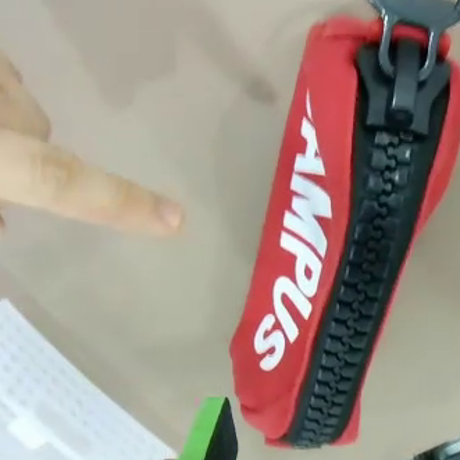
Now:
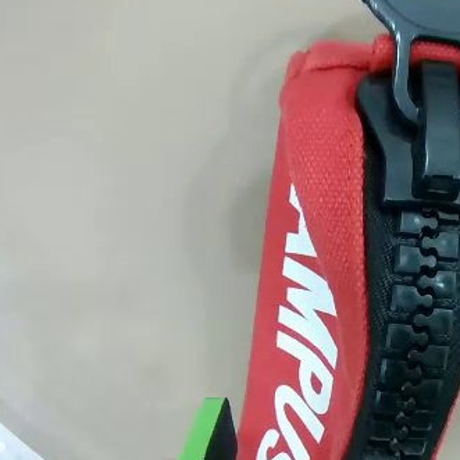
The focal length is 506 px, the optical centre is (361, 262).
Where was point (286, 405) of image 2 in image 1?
[283, 293]
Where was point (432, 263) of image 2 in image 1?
[393, 164]
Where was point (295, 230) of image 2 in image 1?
[303, 152]
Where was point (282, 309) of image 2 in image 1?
[287, 214]
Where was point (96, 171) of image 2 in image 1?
[149, 102]
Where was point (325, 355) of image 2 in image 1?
[318, 248]
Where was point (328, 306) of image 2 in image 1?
[323, 208]
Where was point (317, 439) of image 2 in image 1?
[306, 317]
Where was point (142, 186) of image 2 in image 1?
[186, 117]
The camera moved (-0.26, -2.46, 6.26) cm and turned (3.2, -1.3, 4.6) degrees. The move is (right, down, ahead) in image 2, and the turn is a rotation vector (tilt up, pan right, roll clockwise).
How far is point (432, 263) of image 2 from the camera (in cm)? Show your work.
Same point in image 1: (393, 164)
Lens distortion: small
Without the rotation = (393, 164) rotated by (-3.2, 1.3, -4.6) degrees = (397, 190)
Parallax in y = 190 - 263 = -73 px
Pixels from centre = 190 - 262 = -72 px
Depth = (focal length · move down - pixels from centre · move ahead) / parallax = (506 · (-2.46) - (-72) · 6.26) / (-73) = (-1244.76 - (-450.72)) / (-73) = -794.04 / (-73) = 10.9 cm
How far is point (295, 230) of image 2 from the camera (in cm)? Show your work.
Same point in image 1: (303, 152)
Lens distortion: small
Without the rotation = (303, 152) rotated by (-3.2, 1.3, -4.6) degrees = (308, 186)
Parallax in y = 186 - 230 = -44 px
Pixels from centre = 186 - 262 = -76 px
Depth = (focal length · move down - pixels from centre · move ahead) / parallax = (506 · (-2.46) - (-76) · 6.26) / (-44) = (-1244.76 - (-475.76)) / (-44) = -769 / (-44) = 17.5 cm
